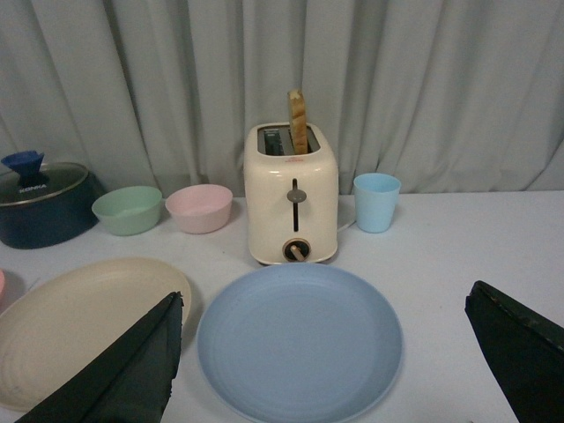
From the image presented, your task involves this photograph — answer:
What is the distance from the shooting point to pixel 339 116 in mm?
595

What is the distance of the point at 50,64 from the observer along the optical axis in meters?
0.557

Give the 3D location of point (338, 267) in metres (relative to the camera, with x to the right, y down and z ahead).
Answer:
(0.083, 0.076, 0.515)

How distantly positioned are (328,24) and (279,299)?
1.327ft

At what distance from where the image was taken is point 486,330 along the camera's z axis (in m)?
0.089

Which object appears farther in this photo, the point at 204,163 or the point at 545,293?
the point at 204,163

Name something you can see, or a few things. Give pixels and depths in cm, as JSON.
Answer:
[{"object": "beige plate", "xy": [79, 326], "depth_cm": 42.1}, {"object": "blue plate", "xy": [300, 341], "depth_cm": 39.5}]

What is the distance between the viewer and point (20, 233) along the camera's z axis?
55.4 centimetres

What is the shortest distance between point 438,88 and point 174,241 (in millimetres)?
510

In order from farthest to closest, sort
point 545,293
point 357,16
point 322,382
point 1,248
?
point 1,248 → point 357,16 → point 545,293 → point 322,382

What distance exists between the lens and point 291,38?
21.18 inches

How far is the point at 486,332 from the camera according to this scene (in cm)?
8.9

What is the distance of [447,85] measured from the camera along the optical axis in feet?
1.918

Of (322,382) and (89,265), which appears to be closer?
(322,382)

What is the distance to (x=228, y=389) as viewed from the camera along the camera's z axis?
1.115 ft

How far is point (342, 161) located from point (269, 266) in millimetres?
287

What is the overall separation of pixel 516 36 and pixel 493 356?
2.056ft

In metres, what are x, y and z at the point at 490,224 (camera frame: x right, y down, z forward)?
(0.360, 0.015, 0.603)
